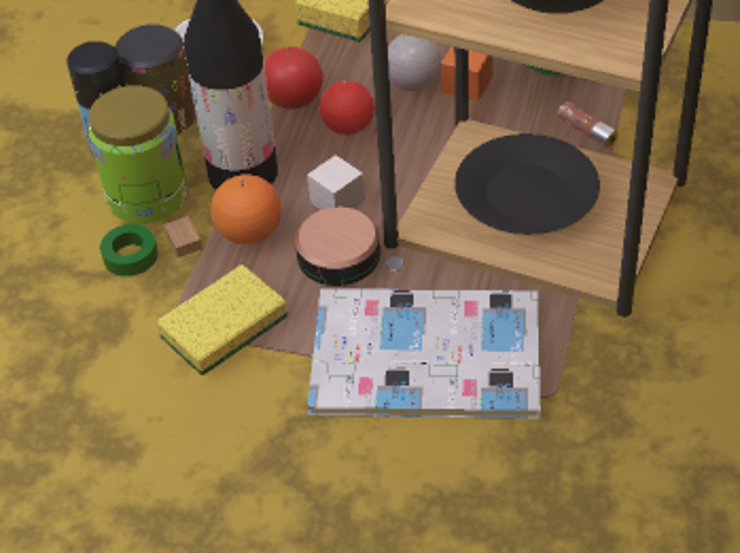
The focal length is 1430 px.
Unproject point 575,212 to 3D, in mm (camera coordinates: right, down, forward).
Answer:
(209, -65, 1450)

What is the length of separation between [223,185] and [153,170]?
0.238 ft

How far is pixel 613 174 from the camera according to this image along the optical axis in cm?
150.5

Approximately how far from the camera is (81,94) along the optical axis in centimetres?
150.6

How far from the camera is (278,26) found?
1.727m

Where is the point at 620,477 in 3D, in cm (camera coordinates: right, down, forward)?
(22.1, 17.8, 126.7)

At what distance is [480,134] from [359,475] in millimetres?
450

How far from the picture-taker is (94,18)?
1.757 meters

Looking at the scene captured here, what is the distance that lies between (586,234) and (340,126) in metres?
0.299

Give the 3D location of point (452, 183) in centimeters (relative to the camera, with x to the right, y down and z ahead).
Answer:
(8.8, -9.9, 150.9)

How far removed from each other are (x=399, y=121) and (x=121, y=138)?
0.332m

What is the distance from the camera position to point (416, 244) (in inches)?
57.26

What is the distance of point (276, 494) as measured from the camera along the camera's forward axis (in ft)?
4.185

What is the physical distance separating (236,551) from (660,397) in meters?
0.412

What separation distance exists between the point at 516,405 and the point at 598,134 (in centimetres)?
37.6

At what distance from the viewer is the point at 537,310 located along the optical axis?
1383 millimetres

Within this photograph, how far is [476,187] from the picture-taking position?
1.489 m

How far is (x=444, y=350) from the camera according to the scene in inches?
53.38
